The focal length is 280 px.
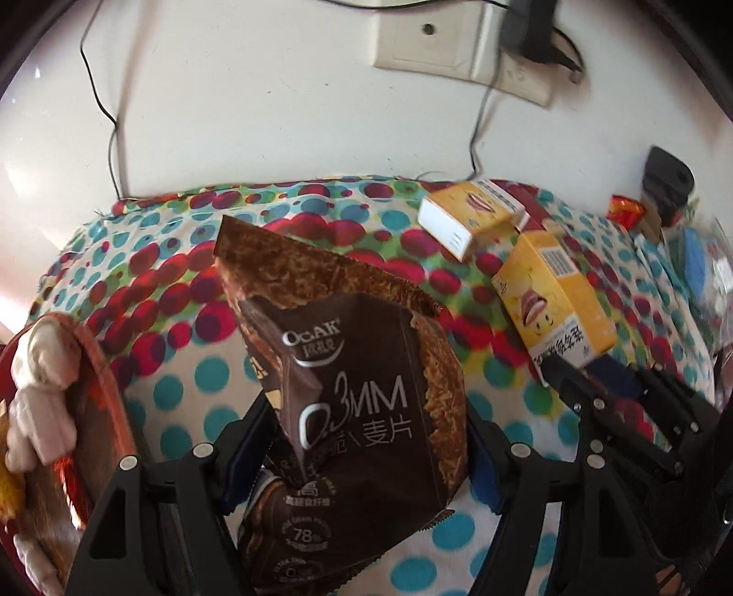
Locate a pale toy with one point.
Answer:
[41, 380]

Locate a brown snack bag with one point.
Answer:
[357, 389]

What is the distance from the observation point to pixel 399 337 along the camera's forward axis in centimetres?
8.8

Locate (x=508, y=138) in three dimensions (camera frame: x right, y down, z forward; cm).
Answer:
(15.0, -18.2, 21.6)

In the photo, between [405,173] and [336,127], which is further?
[405,173]

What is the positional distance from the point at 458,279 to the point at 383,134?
0.152 meters

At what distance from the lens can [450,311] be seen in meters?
0.183

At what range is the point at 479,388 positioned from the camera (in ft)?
0.512

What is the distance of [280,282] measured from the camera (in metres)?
0.077

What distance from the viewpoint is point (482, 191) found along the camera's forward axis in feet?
0.690

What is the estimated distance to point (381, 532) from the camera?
0.211 feet

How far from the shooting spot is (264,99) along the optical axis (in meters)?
0.179

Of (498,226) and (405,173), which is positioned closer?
(498,226)

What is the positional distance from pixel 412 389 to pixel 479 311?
12.4 centimetres

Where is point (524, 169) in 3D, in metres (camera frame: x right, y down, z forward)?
(0.184, -0.166, 0.248)

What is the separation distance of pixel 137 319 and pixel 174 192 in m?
0.165

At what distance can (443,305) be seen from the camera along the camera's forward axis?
0.185 m

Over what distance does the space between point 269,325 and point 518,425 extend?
0.508 ft

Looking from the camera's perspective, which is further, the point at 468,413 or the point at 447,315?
the point at 447,315
